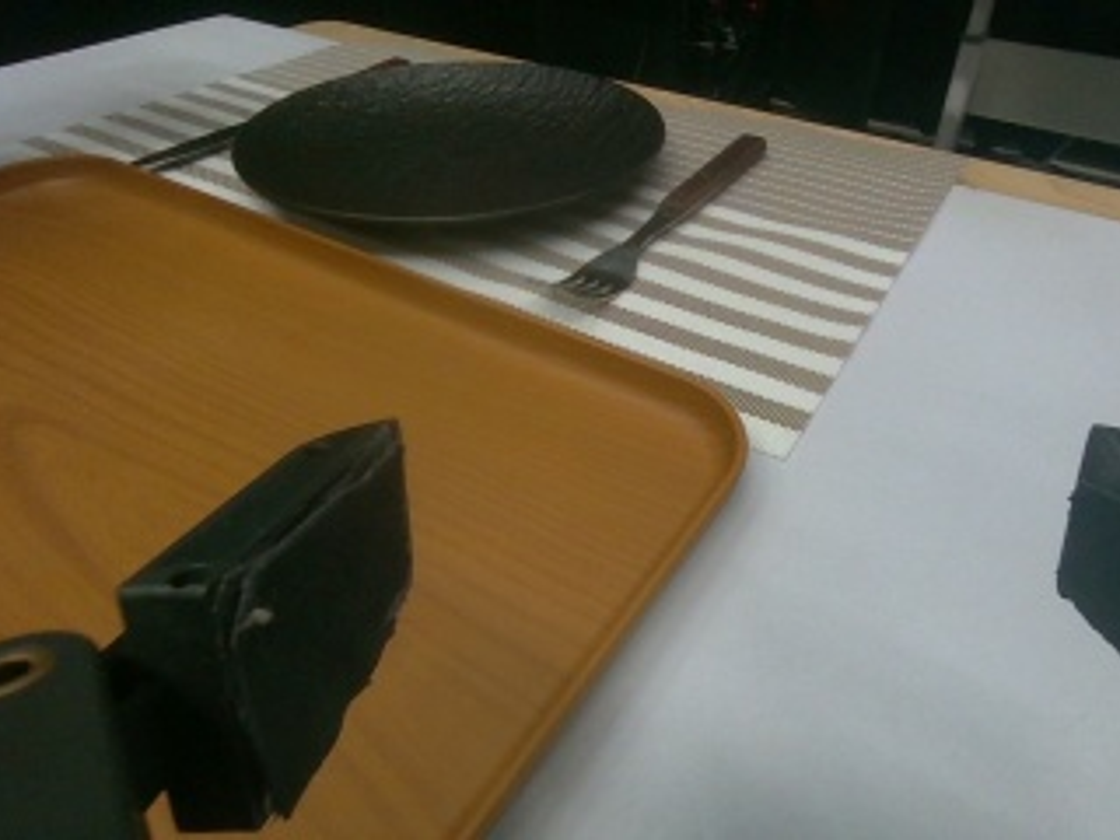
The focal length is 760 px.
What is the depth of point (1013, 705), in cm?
18.1
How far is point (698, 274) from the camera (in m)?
0.322
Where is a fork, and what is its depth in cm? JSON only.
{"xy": [603, 278], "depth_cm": 31.4}
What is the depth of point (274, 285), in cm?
30.2
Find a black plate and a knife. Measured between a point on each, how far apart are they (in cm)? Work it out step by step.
Black plate: at (425, 141), depth ≈ 40.1 cm
Knife: at (208, 145), depth ≈ 40.9 cm
Difference in the image plane ≈ 12.1 cm
Depth difference = 40.9 - 40.1 = 0.8 cm
Distance = √(difference in the image plane² + depth difference²) = √(12.1² + 0.8²) = 12.1 cm
